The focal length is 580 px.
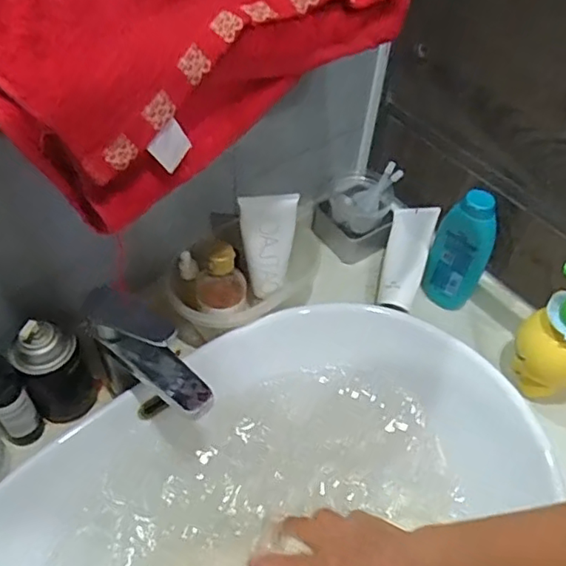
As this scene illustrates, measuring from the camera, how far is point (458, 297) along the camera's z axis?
0.71 metres

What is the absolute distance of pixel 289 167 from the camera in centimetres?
75.9

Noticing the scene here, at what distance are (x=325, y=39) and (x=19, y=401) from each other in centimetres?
42.1

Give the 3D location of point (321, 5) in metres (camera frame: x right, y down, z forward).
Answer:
(0.027, -0.193, 0.409)

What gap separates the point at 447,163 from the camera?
2.262ft

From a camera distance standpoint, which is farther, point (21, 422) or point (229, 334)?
point (229, 334)

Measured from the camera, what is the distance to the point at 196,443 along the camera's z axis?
1.983 ft

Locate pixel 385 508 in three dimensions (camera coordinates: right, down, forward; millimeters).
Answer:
(106, 232, 597)

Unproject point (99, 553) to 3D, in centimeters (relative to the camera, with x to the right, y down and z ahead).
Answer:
(-17.2, 25.3, 53.7)

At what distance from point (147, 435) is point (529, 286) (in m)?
0.46

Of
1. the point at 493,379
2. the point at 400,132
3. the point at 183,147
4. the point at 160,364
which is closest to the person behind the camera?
the point at 183,147

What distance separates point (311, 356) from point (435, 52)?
35.3cm

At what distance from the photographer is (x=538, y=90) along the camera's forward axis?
1.783 feet

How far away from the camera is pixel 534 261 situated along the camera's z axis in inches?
26.11

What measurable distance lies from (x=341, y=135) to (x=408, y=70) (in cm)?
12.2

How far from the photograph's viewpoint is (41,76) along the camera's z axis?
331 millimetres

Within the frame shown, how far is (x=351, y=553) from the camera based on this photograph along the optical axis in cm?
51.9

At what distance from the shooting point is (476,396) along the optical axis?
0.63m

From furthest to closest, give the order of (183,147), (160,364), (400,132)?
(400,132)
(160,364)
(183,147)

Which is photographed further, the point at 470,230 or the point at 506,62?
the point at 470,230

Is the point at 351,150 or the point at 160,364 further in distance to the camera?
the point at 351,150

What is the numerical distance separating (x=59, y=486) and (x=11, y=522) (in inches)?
1.94

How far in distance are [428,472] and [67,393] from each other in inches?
15.28
